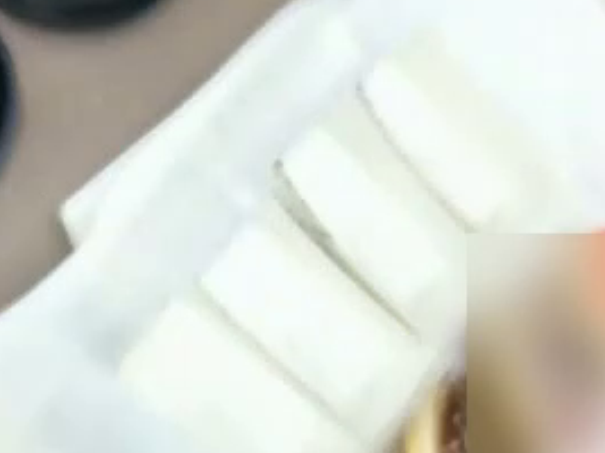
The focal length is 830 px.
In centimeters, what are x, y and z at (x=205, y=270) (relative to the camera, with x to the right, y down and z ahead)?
(-3.7, 1.7, 31.7)

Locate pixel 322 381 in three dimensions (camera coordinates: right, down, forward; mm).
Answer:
(9, 63, 333)

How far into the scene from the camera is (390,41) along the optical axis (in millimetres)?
345

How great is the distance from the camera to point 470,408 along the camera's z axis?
0.354 meters

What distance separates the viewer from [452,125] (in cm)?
35.9

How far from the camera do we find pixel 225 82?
0.312 m

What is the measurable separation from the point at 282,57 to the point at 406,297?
0.112 m

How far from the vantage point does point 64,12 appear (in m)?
0.314

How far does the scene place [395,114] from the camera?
0.347 m

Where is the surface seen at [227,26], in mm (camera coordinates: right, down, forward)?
(-30, -85, 340)

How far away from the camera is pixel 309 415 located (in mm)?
332

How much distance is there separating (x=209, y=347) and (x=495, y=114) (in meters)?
0.165

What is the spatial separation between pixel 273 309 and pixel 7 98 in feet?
0.438

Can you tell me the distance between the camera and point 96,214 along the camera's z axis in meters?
0.307

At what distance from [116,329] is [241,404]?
0.059m

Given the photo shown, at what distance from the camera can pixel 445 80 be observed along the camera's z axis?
357 mm

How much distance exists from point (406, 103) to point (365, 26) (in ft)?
0.121
